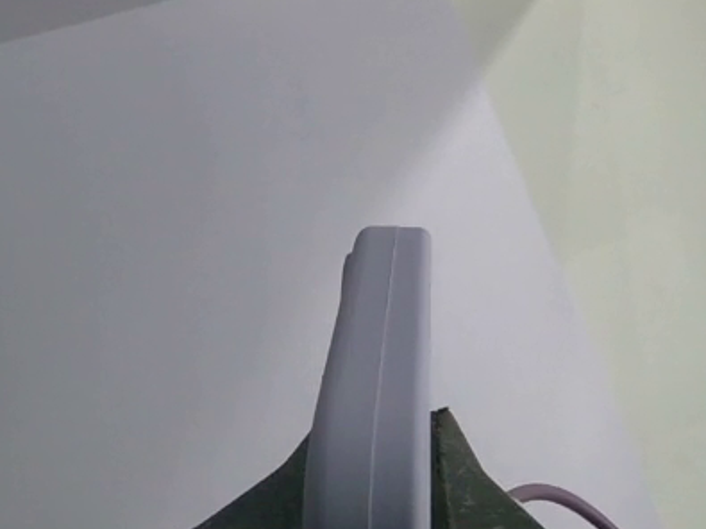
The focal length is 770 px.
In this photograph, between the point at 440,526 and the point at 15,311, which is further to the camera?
the point at 15,311

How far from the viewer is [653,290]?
3.565 feet

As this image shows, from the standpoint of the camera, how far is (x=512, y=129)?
3.529 ft

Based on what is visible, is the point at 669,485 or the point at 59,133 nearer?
the point at 59,133

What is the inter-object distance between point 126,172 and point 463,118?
419 millimetres

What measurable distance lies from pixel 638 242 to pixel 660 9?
0.39 metres

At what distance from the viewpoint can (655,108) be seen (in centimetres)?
115.9

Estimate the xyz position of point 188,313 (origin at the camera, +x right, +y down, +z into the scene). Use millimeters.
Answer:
(-173, 54, 843)

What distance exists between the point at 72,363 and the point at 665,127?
0.90 metres

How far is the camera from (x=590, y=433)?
38.35 inches

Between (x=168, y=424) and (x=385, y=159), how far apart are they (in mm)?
399

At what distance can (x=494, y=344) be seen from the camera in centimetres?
95.0

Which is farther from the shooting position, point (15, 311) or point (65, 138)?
point (65, 138)

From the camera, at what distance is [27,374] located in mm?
790

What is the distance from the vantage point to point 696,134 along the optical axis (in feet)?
3.85

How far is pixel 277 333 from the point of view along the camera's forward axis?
86.2 centimetres

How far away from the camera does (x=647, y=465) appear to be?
1.02 metres

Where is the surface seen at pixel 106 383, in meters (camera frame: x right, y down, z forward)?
(-0.249, 0.122, 0.804)

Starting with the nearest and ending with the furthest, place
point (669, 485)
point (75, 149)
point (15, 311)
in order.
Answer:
point (15, 311), point (75, 149), point (669, 485)

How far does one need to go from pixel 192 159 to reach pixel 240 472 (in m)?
0.35

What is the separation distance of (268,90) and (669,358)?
661mm

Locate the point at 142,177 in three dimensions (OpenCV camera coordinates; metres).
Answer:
(-0.225, -0.091, 0.868)

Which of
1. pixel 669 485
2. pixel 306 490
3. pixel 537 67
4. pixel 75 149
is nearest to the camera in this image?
pixel 306 490
